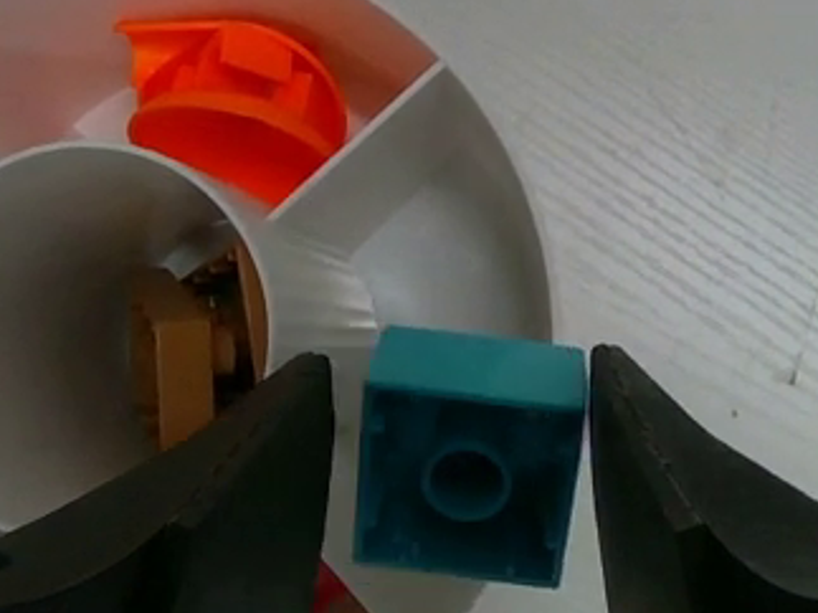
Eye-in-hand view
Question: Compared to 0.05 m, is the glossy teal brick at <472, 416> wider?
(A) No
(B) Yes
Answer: (A) No

